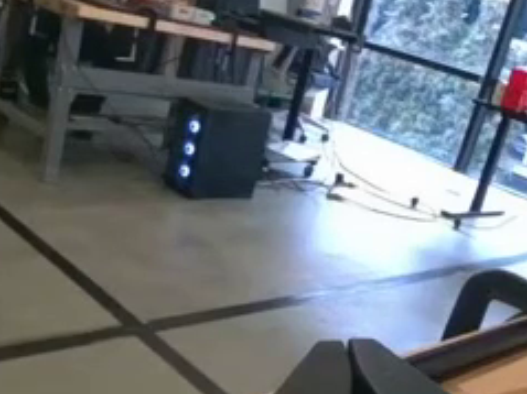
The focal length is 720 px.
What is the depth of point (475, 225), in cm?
459.1
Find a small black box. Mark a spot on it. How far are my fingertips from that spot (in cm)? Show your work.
Where the fingertips would meet: pixel (355, 373), depth: about 11.0 cm
Small black box: pixel (219, 130), depth: about 372.7 cm
Ahead = object depth - fingertip depth = 372.7 - 11.0 = 361.7 cm
Right of the fingertips: about -37.3 cm
Down from the fingertips: about -63.5 cm
Straight-line distance = sqrt(ahead^2 + right^2 + down^2) = sqrt(361.7^2 + (-37.3)^2 + (-63.5)^2) = 369.1 cm
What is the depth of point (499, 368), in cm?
62.0
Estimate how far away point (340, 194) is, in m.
4.563
